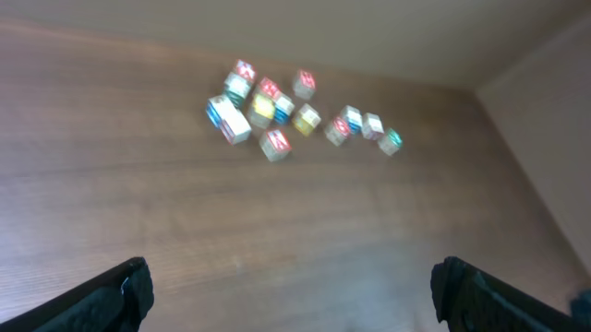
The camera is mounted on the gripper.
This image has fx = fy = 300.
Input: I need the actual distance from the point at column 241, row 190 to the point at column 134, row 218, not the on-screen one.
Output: 5.4 inches.
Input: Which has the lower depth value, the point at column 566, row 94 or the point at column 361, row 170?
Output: The point at column 361, row 170.
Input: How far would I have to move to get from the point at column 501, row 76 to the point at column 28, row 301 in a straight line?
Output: 43.7 inches.
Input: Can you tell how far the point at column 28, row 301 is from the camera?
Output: 11.0 inches.
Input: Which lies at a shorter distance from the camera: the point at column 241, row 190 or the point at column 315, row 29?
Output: The point at column 241, row 190.
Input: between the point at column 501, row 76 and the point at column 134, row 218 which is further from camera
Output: The point at column 501, row 76.
